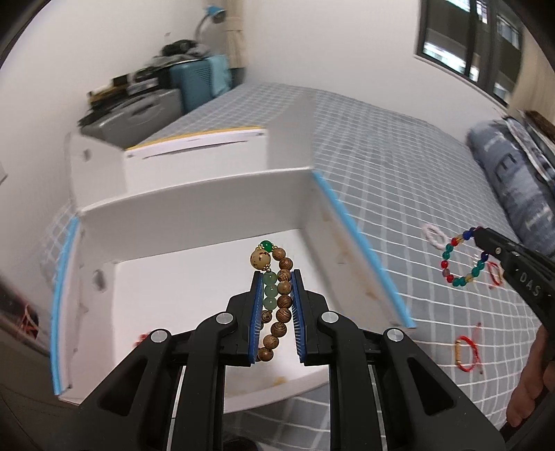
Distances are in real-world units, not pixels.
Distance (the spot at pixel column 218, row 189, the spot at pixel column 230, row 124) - 0.589 meters.
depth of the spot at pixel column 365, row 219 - 0.398 meters.
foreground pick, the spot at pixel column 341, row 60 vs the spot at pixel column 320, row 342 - The spot at pixel column 320, row 342.
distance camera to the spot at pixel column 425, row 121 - 0.876 meters.
